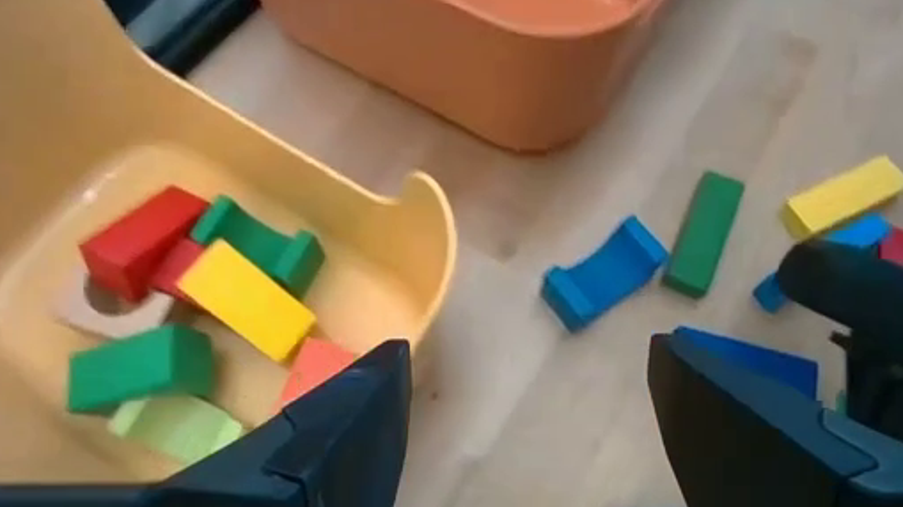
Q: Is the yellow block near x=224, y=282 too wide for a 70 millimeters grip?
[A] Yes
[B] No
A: [B] No
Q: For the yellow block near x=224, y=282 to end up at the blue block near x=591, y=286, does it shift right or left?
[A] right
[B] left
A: [A] right
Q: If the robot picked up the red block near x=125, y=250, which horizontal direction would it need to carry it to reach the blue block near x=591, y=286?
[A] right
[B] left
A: [A] right
